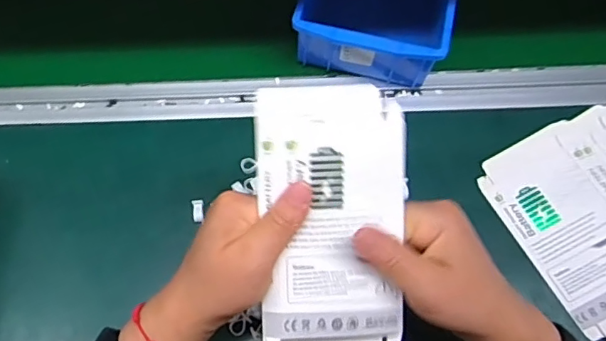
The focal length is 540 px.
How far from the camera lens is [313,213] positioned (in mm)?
330

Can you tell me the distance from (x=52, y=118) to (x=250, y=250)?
285mm

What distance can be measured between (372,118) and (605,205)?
0.25 m

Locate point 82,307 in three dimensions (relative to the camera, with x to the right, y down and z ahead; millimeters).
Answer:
(-182, 113, 425)

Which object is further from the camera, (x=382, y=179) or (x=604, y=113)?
(x=604, y=113)

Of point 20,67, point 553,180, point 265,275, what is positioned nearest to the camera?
point 265,275

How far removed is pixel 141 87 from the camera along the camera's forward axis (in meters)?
0.52

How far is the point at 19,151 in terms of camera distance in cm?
47.1

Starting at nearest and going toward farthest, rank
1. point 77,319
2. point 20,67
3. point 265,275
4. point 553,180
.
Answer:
1. point 265,275
2. point 77,319
3. point 553,180
4. point 20,67

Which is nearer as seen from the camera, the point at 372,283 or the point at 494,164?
the point at 372,283

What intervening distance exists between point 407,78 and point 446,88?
0.143 ft

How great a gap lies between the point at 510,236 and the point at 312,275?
0.22 metres

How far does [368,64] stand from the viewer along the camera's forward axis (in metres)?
0.51

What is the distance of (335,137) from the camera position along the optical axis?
0.33m

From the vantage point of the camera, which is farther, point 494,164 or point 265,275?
point 494,164

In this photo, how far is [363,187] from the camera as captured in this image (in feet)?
1.08

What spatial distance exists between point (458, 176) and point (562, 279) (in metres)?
0.12

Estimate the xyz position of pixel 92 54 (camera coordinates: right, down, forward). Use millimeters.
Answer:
(-237, -130, 588)

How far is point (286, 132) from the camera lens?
322 millimetres

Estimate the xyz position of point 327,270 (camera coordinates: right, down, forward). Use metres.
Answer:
(0.014, 0.062, 0.331)

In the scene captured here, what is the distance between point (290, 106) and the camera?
32.6cm

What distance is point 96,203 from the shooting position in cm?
45.9
